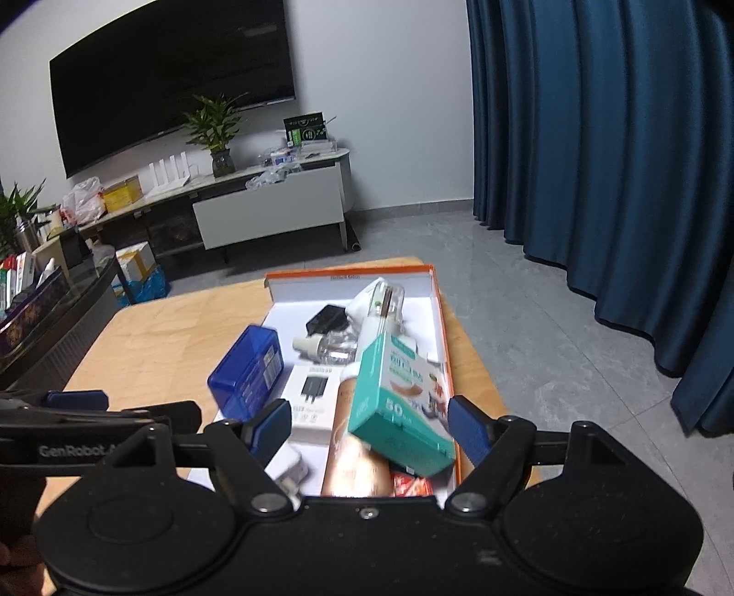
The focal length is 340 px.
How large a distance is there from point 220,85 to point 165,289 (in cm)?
94.9

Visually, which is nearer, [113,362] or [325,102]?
[113,362]

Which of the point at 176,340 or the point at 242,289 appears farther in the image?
the point at 242,289

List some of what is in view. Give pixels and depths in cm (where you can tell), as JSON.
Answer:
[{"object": "dark glass side table", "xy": [55, 321]}, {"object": "copper bottle", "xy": [355, 458]}, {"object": "TV cabinet", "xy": [271, 215], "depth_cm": 119.7}, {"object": "teal carton", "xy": [399, 404], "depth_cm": 19.9}, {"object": "blue curtain", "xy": [596, 160], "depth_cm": 77.3}]

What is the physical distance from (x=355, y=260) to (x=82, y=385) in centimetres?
112.5

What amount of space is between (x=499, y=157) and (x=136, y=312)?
145.5cm

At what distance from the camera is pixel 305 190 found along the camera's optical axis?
116.9cm

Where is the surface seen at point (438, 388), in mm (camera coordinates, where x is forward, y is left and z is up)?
(250, -51, -49)

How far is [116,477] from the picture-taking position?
0.173 ft

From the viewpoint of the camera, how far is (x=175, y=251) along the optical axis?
129.7cm

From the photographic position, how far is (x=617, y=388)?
0.686 metres

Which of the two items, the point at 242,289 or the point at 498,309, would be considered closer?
the point at 242,289

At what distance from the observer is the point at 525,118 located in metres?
1.055

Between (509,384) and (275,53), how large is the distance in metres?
1.549

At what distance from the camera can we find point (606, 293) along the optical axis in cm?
84.7

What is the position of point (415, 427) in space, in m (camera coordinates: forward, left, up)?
(0.191, -0.027, -0.061)

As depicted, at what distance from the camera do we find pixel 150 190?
133.8 cm

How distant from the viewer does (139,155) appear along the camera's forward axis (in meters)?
1.257
